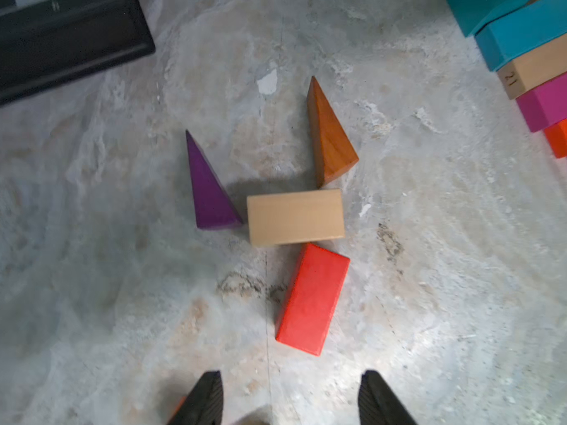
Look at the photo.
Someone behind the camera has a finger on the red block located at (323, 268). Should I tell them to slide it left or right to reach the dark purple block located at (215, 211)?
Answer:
left
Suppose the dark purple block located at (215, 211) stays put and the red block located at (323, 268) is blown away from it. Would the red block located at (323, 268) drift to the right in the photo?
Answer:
yes
